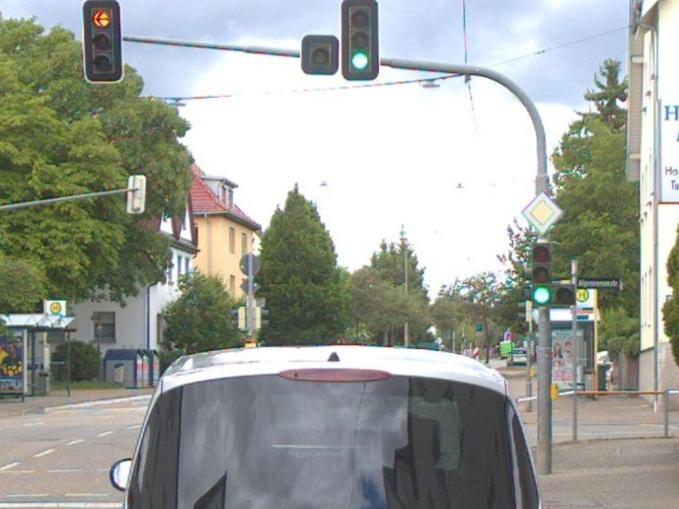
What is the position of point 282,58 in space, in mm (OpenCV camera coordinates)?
(-773, -2516, 21760)

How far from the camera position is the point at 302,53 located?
2148cm

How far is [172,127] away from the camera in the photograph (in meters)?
70.3

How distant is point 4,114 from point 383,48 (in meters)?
44.4

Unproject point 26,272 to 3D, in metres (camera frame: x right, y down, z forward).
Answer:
(-10.01, 0.57, 51.01)

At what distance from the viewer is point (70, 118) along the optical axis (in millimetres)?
67429

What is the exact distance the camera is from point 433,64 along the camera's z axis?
21.7m

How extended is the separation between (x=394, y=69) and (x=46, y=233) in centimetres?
4245

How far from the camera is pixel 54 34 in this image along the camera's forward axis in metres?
72.3

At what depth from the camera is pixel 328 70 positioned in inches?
847

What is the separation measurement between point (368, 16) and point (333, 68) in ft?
2.66

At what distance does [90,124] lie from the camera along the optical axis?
210 feet

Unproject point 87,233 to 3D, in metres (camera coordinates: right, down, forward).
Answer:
(-9.75, -0.76, 61.98)

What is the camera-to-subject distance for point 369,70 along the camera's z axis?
21453 millimetres

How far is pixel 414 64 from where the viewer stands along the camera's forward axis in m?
21.7
